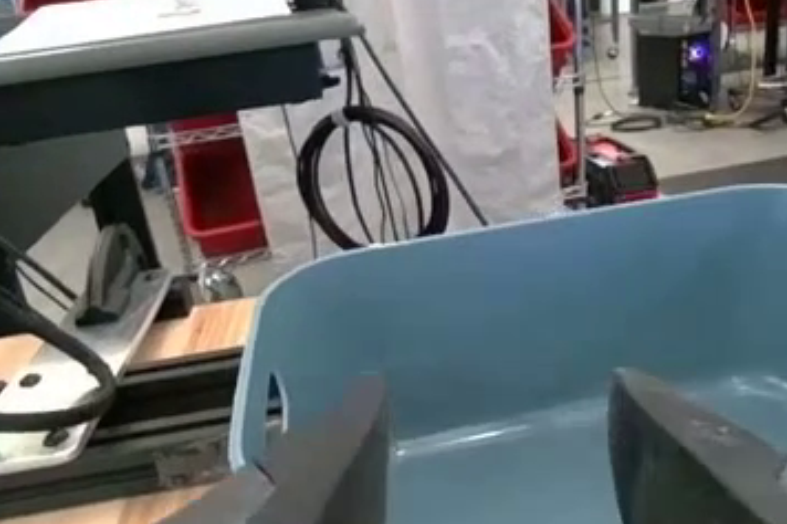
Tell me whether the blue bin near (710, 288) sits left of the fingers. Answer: no
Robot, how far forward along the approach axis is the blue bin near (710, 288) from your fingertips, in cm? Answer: 15.9 centimeters
